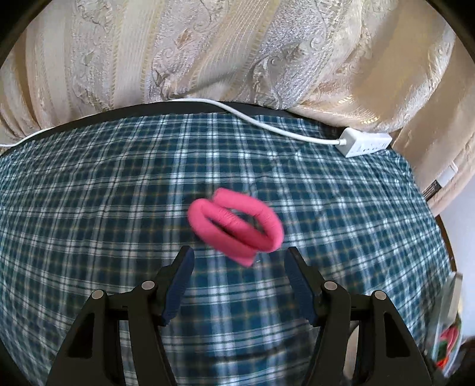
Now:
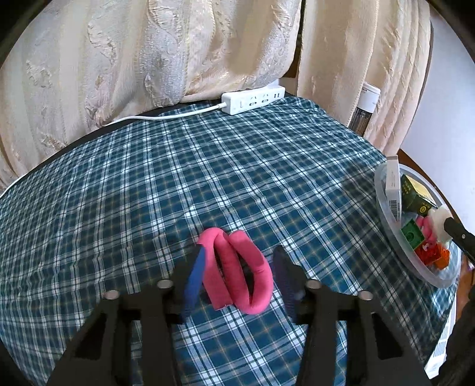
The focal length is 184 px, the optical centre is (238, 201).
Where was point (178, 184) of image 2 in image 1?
hidden
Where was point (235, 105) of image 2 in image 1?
[355, 148]
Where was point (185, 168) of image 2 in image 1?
[309, 244]
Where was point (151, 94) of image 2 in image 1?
[256, 86]
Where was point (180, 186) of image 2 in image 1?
hidden
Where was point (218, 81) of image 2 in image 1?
[337, 103]
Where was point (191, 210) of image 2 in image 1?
hidden
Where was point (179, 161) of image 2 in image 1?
[301, 226]
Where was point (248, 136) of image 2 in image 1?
[368, 206]
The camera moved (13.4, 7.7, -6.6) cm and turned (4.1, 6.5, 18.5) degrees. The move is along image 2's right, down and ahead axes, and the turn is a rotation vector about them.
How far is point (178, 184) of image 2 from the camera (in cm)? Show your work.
In image 1: hidden, so can't triangulate
Depth ≈ 21.8 cm
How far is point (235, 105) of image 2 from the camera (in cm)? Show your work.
In image 1: (355, 148)
Lens distortion: too large to triangulate
Depth ≈ 34.0 cm
